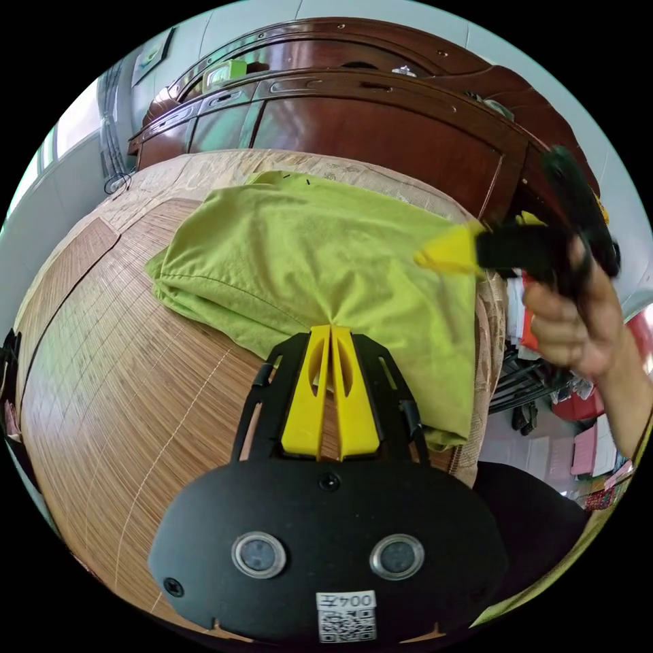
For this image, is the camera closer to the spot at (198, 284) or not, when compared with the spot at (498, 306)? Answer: yes
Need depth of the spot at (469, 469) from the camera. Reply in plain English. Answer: Roughly 12.7cm.
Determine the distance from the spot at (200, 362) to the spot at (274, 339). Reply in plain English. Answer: Approximately 8.8cm.
